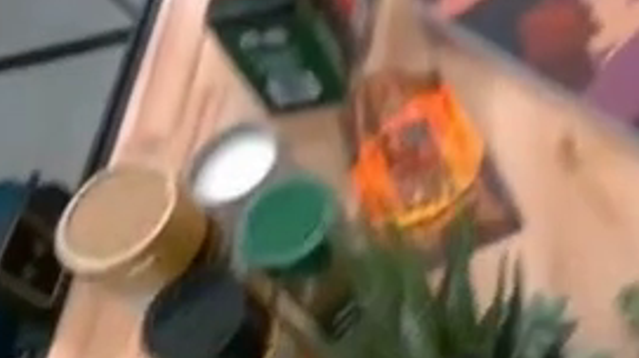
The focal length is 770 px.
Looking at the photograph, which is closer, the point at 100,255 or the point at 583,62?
the point at 100,255

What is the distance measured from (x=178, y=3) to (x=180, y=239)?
13.61 inches

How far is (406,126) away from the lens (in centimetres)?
44.1

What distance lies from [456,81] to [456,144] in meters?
0.056

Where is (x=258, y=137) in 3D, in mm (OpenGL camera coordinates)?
(-33, 23, -458)

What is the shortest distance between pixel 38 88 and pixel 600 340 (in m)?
1.939

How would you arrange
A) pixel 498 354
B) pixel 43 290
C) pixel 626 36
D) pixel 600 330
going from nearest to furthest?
pixel 498 354, pixel 600 330, pixel 626 36, pixel 43 290

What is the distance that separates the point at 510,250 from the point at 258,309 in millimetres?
148

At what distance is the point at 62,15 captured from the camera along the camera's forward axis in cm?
223.9

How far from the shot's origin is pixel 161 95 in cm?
57.7

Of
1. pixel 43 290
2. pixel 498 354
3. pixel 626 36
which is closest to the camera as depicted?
pixel 498 354

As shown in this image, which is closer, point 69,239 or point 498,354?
point 498,354

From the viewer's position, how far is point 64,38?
2.161 metres

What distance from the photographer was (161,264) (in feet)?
1.105

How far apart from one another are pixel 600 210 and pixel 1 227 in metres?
0.334

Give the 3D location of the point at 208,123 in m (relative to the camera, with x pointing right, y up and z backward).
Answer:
(-0.071, 0.036, -0.536)

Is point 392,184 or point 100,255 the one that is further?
point 392,184

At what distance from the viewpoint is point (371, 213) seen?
42.8 centimetres

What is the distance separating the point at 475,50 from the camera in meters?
0.474

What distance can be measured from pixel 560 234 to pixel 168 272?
0.618 ft

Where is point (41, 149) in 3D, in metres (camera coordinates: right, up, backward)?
(-0.631, 0.061, -1.915)

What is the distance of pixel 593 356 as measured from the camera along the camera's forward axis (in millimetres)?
325

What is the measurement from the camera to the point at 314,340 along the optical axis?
31.2 centimetres
